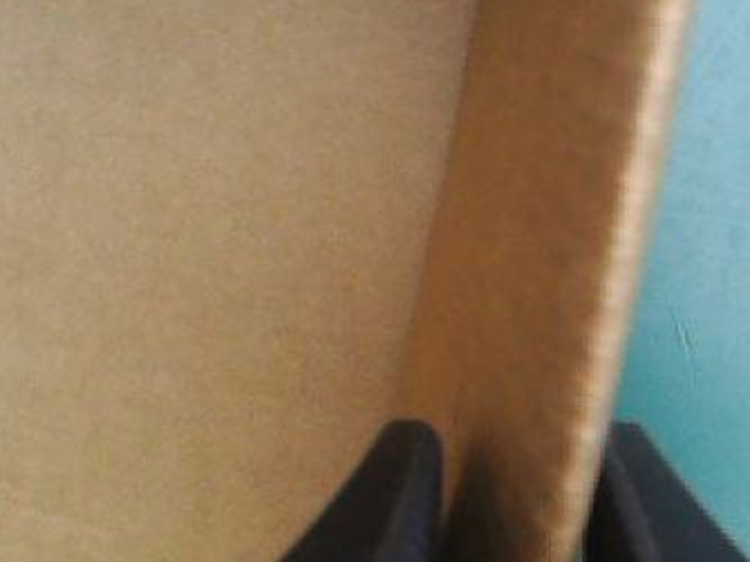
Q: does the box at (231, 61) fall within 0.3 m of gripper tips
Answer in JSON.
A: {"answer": true}
